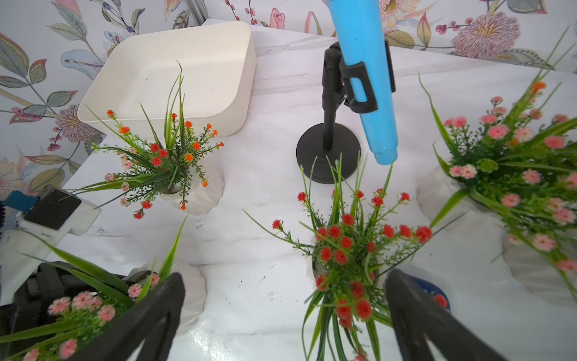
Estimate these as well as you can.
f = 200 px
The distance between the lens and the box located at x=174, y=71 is 0.542 metres.
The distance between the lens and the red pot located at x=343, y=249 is 0.156 metres.
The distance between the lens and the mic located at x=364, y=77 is 0.174 metres.
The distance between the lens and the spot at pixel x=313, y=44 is 0.495 metres.
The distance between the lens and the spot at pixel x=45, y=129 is 0.433 metres.
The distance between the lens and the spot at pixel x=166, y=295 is 0.087 metres.
